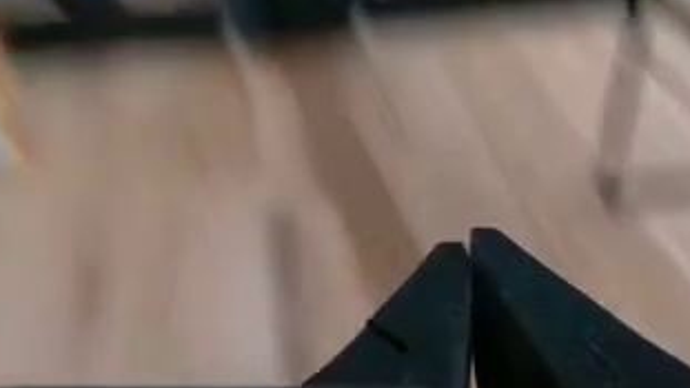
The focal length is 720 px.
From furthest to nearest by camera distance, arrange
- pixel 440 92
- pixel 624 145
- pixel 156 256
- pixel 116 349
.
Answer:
pixel 440 92
pixel 624 145
pixel 156 256
pixel 116 349

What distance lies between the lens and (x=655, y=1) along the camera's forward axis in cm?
34.0

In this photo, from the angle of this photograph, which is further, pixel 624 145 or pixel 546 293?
pixel 624 145

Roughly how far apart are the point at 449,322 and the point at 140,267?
1.163ft

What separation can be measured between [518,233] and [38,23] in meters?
0.424

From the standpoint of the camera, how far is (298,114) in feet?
1.696

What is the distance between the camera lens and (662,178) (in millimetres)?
449

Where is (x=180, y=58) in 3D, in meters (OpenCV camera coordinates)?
(-0.131, -0.110, 0.583)

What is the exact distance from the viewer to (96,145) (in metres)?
0.494

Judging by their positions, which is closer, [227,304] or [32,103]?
[227,304]

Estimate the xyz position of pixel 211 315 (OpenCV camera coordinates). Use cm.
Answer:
(-6.6, 6.1, 37.8)

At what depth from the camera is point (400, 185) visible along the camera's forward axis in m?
0.452

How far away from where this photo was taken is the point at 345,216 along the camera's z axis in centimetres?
43.2

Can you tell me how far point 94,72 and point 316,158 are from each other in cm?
20.9

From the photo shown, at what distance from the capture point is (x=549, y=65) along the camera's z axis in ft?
1.841

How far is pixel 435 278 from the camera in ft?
0.282

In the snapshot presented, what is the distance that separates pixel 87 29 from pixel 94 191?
201mm

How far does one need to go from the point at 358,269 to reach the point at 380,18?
0.996 ft

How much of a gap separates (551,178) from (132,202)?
26.0 cm

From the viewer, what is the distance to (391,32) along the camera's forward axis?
61.0 cm

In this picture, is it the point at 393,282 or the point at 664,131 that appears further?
the point at 664,131

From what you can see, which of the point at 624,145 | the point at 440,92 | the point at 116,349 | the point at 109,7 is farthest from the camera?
the point at 109,7

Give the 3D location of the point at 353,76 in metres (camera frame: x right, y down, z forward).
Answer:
(0.008, -0.092, 0.556)
